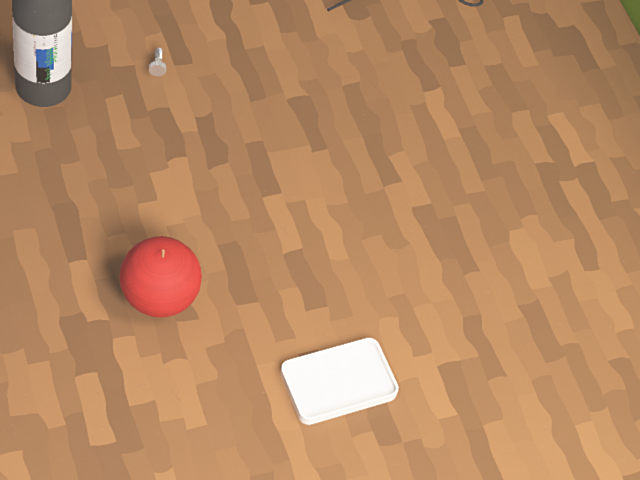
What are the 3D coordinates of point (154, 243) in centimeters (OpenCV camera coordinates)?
(-16.0, 0.3, 153.7)

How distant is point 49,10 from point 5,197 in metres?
0.198

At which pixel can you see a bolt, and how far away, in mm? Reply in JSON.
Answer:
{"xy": [157, 64], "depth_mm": 1729}

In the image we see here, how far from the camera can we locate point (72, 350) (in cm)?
154.0

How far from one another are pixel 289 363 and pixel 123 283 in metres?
0.179

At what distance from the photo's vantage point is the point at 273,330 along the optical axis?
62.30 inches

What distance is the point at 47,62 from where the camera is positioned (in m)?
1.640

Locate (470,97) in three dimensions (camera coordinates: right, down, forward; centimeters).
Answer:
(16.9, -16.0, 178.6)

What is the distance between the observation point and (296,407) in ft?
5.019

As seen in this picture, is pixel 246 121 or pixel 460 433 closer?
pixel 460 433

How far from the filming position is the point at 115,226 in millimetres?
1627

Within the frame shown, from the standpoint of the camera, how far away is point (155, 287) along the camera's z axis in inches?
59.77

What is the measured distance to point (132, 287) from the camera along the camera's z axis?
1526 millimetres

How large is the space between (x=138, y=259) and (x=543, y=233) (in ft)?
1.462

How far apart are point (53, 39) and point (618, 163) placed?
0.631 metres

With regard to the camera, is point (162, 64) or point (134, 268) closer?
point (134, 268)

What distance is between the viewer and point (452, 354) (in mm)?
1594

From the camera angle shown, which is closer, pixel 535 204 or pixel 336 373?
pixel 336 373
